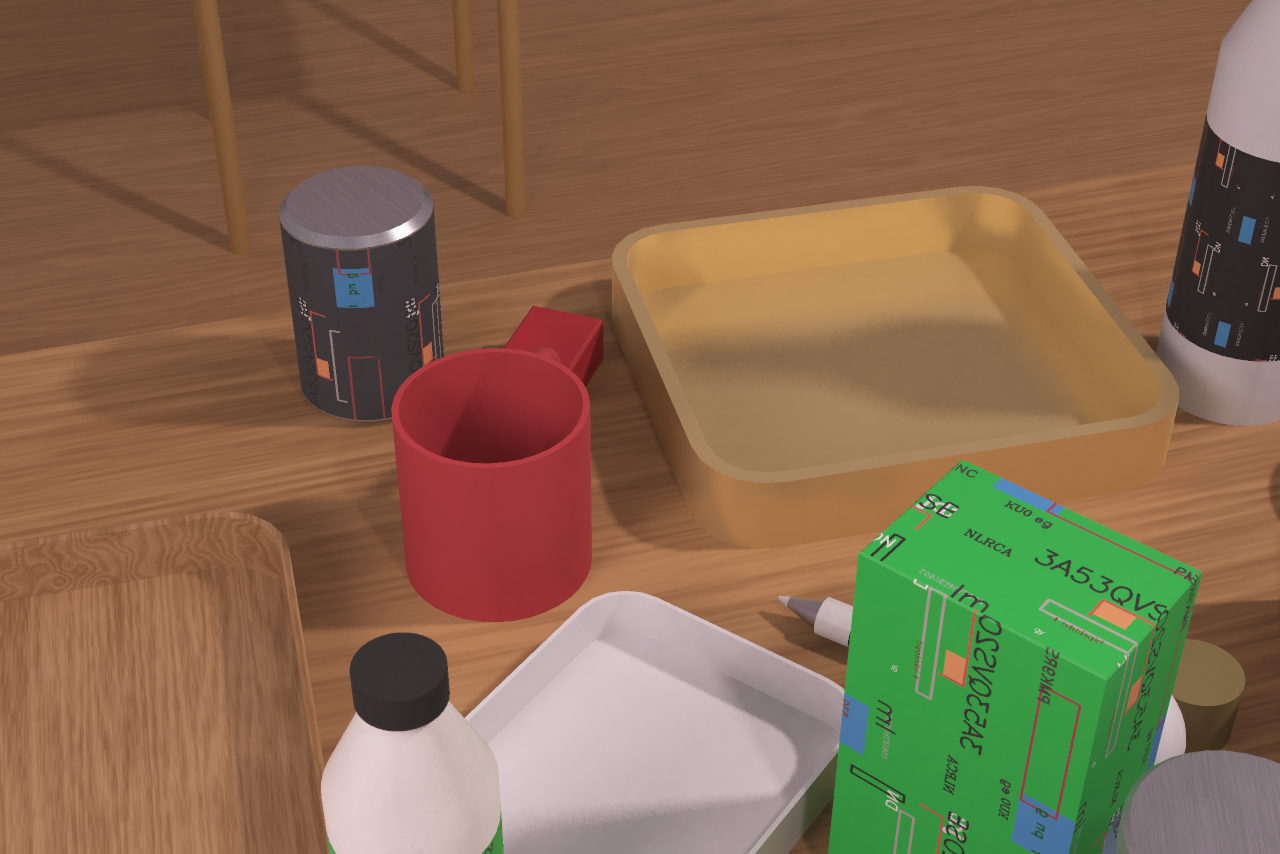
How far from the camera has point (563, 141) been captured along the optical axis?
9.229ft

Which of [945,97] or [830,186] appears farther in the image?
[945,97]

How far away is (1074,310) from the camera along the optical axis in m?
1.005

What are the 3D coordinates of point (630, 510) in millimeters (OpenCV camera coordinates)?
(-5, 40, 903)

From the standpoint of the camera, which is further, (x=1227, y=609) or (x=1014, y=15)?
(x=1014, y=15)

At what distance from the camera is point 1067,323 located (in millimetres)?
1016

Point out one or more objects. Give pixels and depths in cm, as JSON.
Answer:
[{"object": "tray", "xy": [658, 738], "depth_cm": 78.4}]

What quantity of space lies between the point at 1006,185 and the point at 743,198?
380mm

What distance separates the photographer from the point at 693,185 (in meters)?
2.715

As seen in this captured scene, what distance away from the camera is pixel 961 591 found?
2.006 feet

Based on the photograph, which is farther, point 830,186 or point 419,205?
point 830,186

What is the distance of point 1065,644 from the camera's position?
593 millimetres

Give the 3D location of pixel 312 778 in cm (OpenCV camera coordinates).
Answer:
(-13.2, 14.2, 76.6)

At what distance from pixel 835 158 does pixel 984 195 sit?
5.709 ft

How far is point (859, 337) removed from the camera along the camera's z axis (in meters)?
1.012

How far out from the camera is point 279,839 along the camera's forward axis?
0.741m

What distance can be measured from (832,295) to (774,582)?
23.4 cm

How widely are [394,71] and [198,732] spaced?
7.592ft
